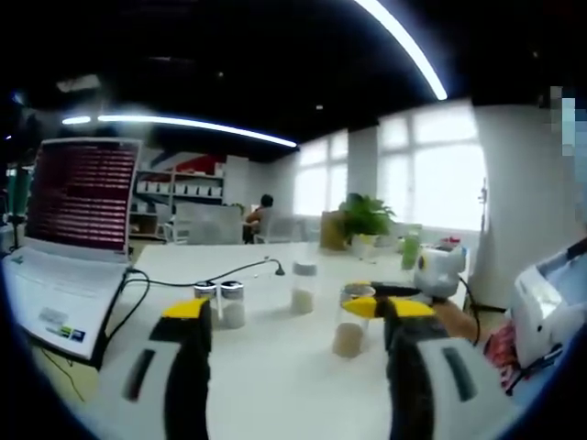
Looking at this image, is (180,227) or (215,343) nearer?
(215,343)

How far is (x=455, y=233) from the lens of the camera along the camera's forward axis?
5.734ft

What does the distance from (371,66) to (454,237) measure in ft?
7.865

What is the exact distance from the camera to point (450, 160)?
1.829 m

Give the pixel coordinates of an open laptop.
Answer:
(69,238)

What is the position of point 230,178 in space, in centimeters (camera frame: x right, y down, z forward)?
(-186.9, -108.0, 497.4)

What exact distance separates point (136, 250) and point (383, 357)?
413.9 centimetres

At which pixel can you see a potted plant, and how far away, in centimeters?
(364, 220), 109.7 centimeters

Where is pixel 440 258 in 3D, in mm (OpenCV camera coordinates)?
(203, 59, 213)

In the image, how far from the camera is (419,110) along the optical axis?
6.944 ft

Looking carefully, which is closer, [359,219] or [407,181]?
[359,219]

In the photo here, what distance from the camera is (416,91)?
203.5cm

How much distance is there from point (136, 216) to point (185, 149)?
7.361 feet

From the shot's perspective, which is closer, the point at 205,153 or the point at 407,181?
the point at 407,181

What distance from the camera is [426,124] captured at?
207.4 cm

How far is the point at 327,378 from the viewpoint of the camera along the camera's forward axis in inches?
8.07

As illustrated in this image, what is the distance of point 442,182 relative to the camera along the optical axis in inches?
76.59

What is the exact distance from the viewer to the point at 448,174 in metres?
1.872

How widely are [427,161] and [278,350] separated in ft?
9.061
